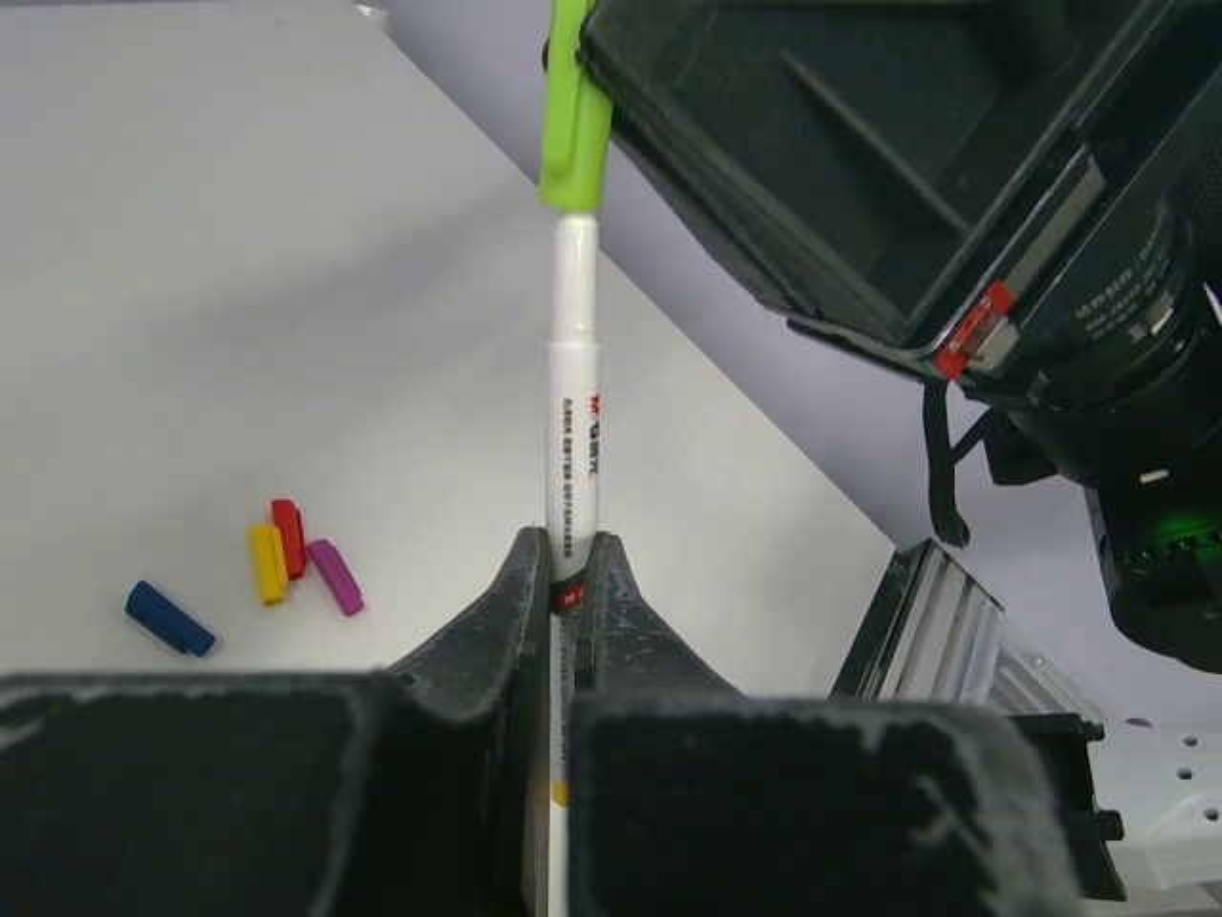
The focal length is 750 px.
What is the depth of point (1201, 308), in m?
0.184
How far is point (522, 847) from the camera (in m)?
0.067
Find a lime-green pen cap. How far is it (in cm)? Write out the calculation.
Position in the image: (575, 115)
Endpoints: (546, 105), (611, 108)
Size in pixels = √((611 − 546)² + (108 − 105)²) = 65 px
Physical size ≈ 1.1 cm
Distance = focal length × physical size / size in pixels = 750 × 1.1 / 65 = 12.7 cm
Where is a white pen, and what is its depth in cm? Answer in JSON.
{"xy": [577, 383], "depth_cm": 13.0}
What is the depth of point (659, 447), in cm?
56.2
